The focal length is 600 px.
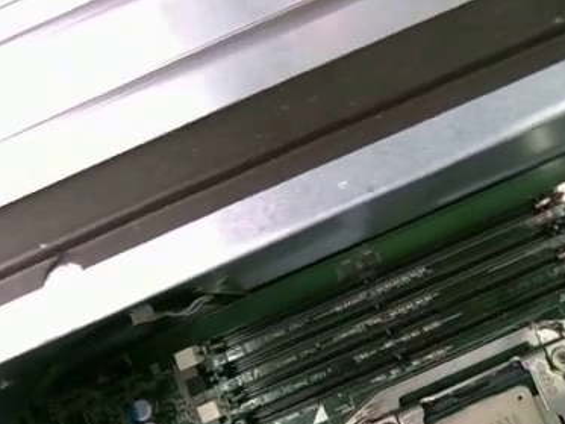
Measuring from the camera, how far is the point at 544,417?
198 millimetres

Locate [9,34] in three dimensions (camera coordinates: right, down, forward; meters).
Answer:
(-0.116, -0.076, 0.283)

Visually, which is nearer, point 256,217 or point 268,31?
point 256,217

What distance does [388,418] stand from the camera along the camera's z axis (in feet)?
0.679

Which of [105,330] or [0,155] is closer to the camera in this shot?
[105,330]

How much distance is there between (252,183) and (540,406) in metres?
0.170

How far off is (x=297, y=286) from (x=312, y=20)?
0.117 metres

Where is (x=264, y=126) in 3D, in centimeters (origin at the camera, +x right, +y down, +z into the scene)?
(-0.2, -1.1, 7.9)

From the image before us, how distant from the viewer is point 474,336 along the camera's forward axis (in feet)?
0.697

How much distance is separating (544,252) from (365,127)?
0.159m

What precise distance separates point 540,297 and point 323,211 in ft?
0.529

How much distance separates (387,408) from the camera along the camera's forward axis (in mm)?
212

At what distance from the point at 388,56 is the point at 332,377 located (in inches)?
6.34

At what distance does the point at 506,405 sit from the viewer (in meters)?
0.199

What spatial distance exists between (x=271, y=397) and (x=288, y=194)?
0.158 m

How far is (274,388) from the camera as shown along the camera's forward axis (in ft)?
0.719

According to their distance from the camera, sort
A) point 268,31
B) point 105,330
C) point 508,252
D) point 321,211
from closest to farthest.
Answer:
point 321,211 < point 105,330 < point 508,252 < point 268,31

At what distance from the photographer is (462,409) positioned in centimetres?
20.2

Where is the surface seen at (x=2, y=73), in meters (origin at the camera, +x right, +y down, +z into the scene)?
(-0.119, -0.059, 0.282)

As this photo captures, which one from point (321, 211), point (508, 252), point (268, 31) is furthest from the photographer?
point (268, 31)

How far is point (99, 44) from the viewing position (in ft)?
0.908

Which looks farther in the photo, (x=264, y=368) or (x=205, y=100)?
(x=205, y=100)

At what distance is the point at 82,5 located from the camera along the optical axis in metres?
0.280
